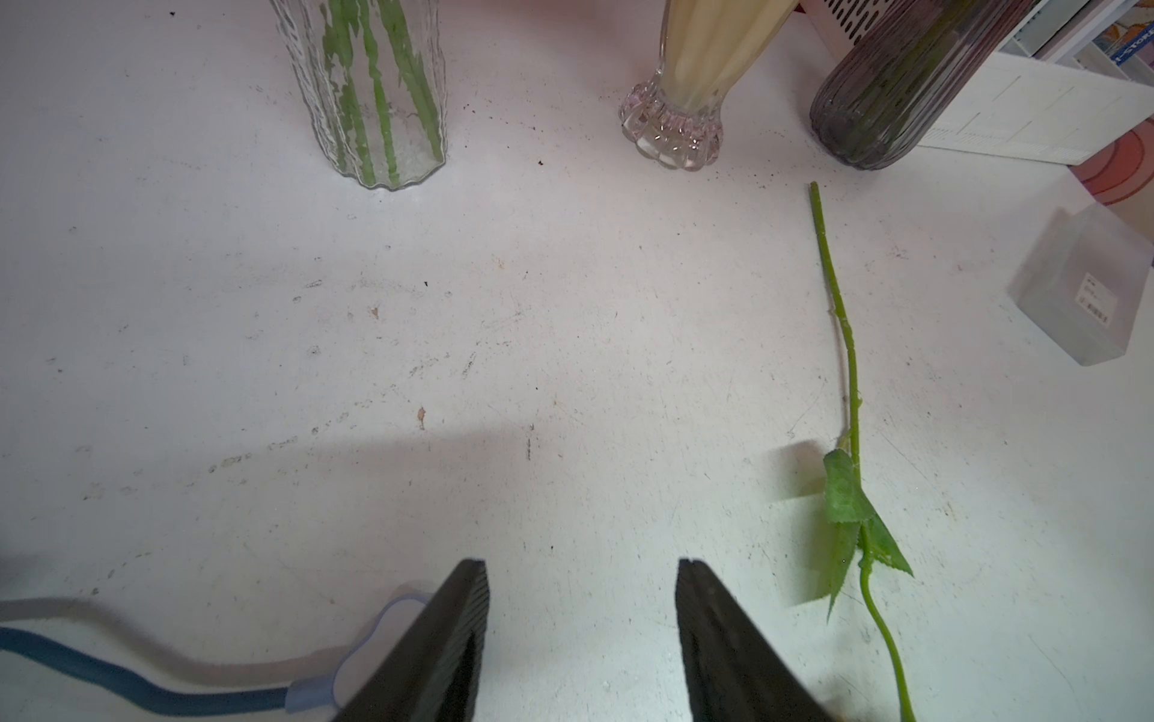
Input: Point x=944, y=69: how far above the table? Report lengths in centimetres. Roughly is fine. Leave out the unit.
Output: 8
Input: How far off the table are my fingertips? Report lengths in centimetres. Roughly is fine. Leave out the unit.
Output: 10
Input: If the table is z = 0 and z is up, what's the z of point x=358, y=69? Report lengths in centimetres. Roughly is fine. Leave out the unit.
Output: 7
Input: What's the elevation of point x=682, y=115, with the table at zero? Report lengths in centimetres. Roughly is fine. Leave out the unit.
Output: 3
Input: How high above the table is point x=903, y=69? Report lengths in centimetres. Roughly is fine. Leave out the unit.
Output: 7
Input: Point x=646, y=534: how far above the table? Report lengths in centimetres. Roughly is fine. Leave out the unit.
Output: 0
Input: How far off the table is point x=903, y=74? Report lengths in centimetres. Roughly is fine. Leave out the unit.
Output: 7
